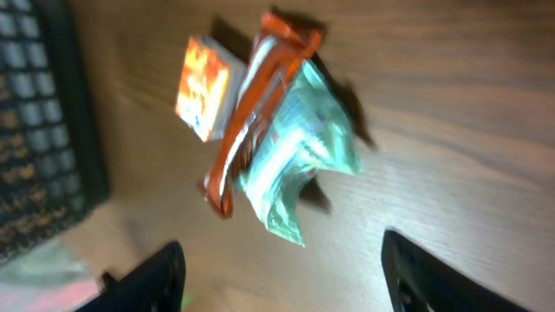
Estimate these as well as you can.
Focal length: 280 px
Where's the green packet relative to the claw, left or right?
right
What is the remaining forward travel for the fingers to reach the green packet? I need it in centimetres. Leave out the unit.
9.1
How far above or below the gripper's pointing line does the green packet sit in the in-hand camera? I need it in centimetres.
up: 0.2
